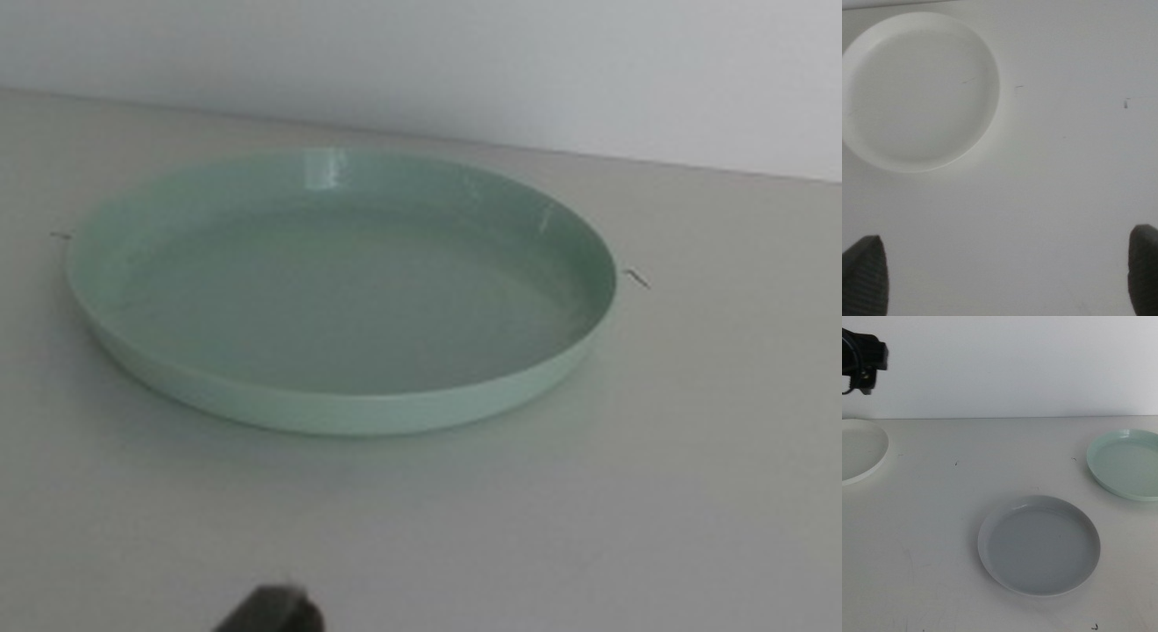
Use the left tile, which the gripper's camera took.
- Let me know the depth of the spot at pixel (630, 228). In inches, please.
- 22.6 inches
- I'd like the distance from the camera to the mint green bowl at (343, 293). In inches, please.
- 19.8 inches
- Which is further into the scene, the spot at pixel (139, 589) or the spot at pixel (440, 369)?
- The spot at pixel (440, 369)
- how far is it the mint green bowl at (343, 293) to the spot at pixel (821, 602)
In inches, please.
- 8.1 inches
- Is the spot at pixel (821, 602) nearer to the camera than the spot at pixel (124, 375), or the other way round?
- The spot at pixel (821, 602)
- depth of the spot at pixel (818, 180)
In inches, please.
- 24.9 inches
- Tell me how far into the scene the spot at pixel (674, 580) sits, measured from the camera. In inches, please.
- 14.8 inches
